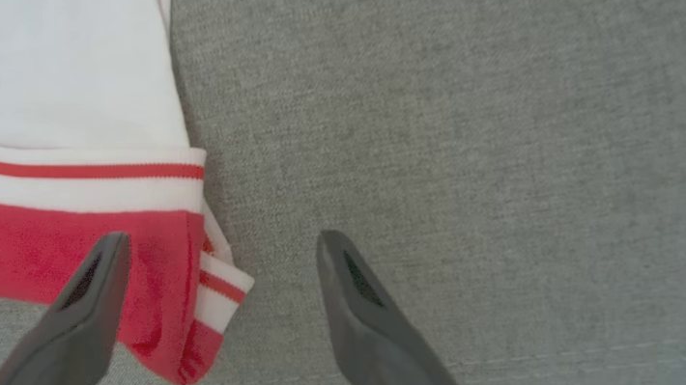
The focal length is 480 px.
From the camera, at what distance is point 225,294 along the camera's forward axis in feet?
0.412

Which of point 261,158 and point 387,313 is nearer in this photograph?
point 387,313

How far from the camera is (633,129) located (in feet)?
0.410

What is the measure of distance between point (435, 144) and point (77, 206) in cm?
9.6

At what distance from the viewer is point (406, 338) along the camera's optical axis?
0.083m

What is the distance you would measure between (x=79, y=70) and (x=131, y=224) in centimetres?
4.5

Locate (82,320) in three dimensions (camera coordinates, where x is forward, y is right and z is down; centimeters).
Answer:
(7.2, -4.3, 2.2)

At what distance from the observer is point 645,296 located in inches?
5.36

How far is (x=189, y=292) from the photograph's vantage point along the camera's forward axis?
11.8 cm

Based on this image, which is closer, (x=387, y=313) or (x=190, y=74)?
(x=387, y=313)

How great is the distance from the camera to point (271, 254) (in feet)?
0.428

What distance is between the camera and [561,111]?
0.125m

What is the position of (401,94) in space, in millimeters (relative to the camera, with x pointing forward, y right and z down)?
(126, 14, -25)

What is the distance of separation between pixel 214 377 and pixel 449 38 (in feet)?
0.386

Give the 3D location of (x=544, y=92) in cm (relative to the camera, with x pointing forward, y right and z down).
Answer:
(12.5, 4.7, -2.4)

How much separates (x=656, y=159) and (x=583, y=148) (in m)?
0.016

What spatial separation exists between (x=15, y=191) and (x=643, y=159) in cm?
16.1

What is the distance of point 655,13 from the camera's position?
0.400ft

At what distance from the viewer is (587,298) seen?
0.136m

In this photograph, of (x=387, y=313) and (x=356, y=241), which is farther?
(x=356, y=241)
